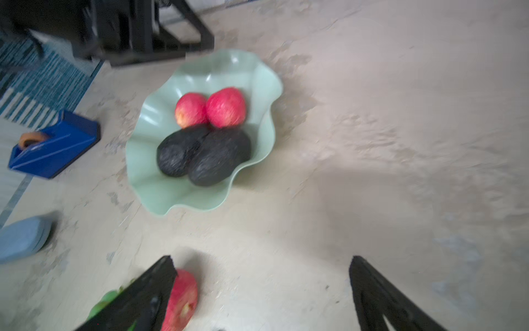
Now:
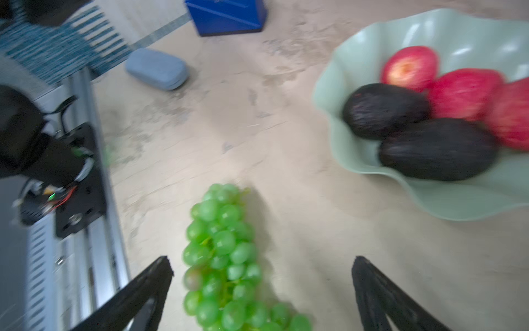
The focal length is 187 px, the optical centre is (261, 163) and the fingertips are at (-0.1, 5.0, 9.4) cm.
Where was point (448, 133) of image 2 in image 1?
[211, 144]
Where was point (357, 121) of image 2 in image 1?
[168, 170]
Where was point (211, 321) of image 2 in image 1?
out of view
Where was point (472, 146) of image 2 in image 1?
[222, 145]
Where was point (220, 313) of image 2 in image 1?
out of view
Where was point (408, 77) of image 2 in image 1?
[185, 119]
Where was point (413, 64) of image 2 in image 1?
[182, 110]
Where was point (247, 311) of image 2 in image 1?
out of view
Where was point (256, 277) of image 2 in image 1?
out of view
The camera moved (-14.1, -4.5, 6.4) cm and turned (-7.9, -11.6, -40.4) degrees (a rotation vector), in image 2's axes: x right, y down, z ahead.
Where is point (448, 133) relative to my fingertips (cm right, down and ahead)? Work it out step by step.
Same point in image 1: (211, 144)
Lens distortion: small
With the camera's turn undone = (211, 144) rotated by (7.9, 11.6, 40.4) degrees = (279, 105)
Shift in x = 279 − 448 = -169 px
Pixels from centre = 279 − 261 = 18 px
Depth = (focal length × move right − pixels from centre × move ahead) / shift = (187 × (-14.1) − 18 × 6.4) / (-169) = (-2636.7 − 115.2) / (-169) = -2751.9 / (-169) = 16.3 cm
Right of the camera ≈ 16.4 cm
Down from the camera ≈ -2.5 cm
From the fingertips = (right, down, depth) − fingertips = (16.4, -2.5, 16.3) − (-0.1, 5.0, 9.4) = (16.5, -7.5, 6.9) cm
Between the fingers? no
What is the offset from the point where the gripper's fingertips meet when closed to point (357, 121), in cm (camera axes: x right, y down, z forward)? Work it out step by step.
Same point in image 1: (168, 170)
Lens distortion: small
With the camera's turn undone = (168, 170) rotated by (7.9, 11.6, 40.4) degrees = (232, 100)
Shift in x = 232 − 357 = -125 px
Pixels from centre = 232 − 261 = -29 px
Depth = (focal length × move right − pixels from centre × move ahead) / shift = (187 × (-14.1) − (-29) × 6.4) / (-125) = (-2636.7 − (-185.6)) / (-125) = -2451.1 / (-125) = 19.6 cm
Right of the camera ≈ 10.1 cm
Down from the camera ≈ -4.1 cm
From the fingertips = (right, down, depth) − fingertips = (10.1, -4.1, 19.6) − (-0.1, 5.0, 9.4) = (10.2, -9.1, 10.2) cm
Between the fingers? no
